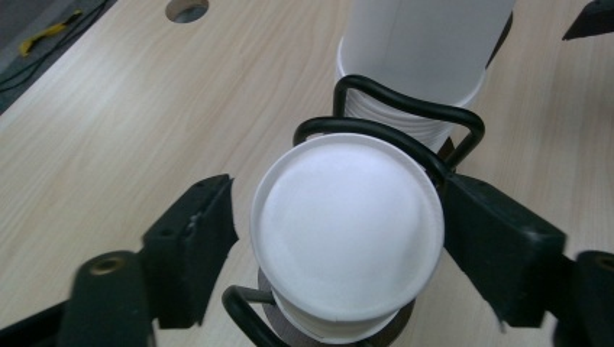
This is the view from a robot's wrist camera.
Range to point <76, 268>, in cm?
23.7 centimeters

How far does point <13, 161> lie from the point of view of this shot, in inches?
11.0 inches

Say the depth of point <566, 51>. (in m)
0.300 meters

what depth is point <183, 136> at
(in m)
0.281 meters

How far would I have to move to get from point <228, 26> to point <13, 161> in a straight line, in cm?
23.7 centimeters

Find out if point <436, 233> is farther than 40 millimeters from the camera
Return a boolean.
True

